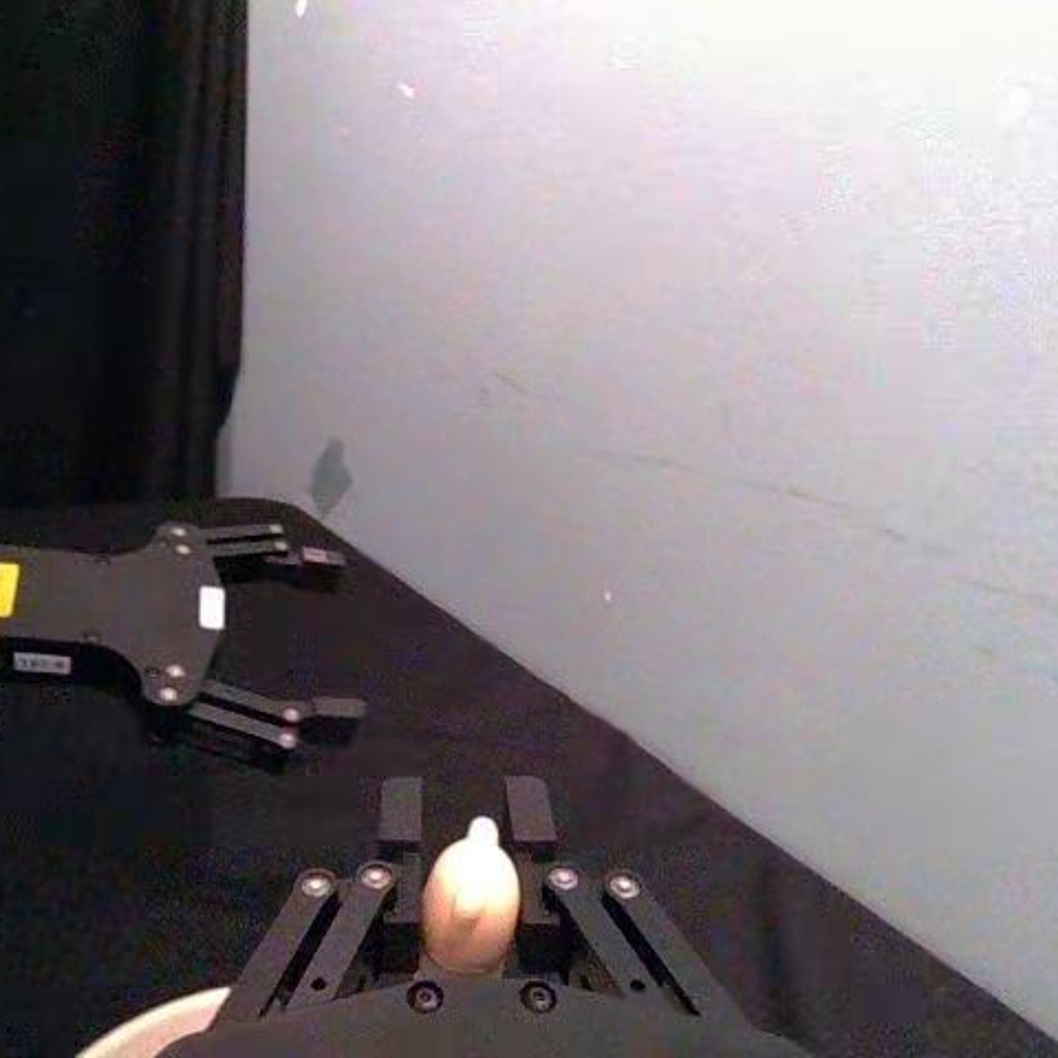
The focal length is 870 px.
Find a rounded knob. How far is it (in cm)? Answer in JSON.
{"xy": [468, 891], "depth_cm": 13.3}
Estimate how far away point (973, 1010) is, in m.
0.360
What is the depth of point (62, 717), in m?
0.477
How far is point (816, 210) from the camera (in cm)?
41.2
